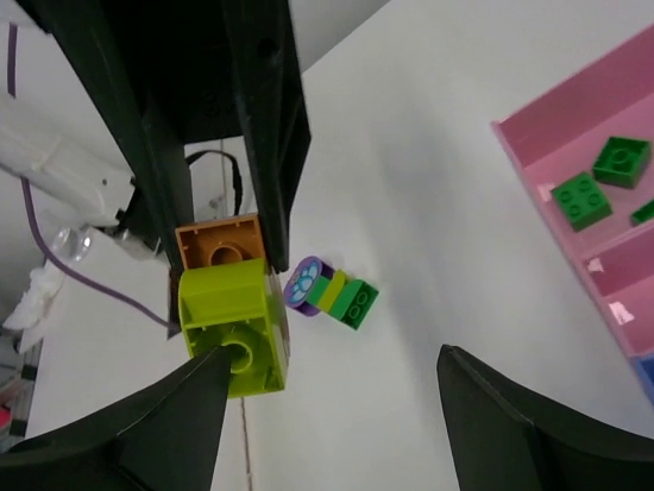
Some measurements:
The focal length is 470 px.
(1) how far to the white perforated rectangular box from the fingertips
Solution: White perforated rectangular box not visible
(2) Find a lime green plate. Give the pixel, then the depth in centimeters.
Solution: Lime green plate not visible
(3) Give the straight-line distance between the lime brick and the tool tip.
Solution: 4.6 centimeters
